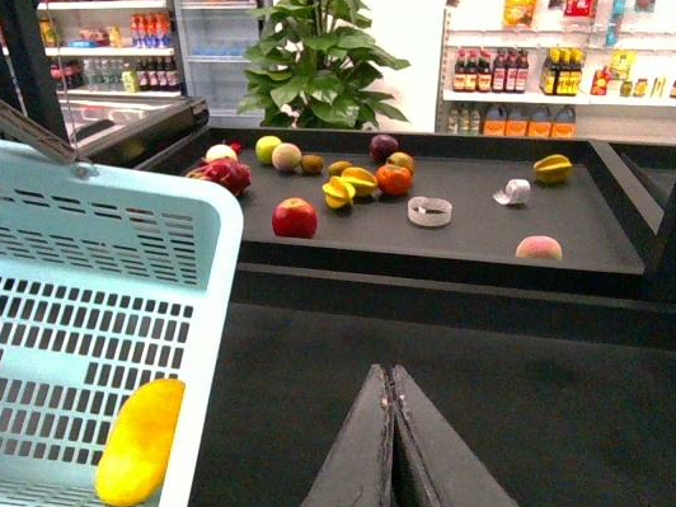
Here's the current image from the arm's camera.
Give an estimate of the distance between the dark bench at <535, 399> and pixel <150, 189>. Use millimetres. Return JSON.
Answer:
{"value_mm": 553}
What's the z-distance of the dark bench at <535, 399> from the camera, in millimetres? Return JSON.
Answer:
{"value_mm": 670}
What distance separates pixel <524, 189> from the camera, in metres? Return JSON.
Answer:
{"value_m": 1.20}
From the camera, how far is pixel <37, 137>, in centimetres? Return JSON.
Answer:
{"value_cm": 34}
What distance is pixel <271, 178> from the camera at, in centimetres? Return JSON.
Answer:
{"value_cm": 141}
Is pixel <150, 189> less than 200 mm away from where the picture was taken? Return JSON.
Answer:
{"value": false}
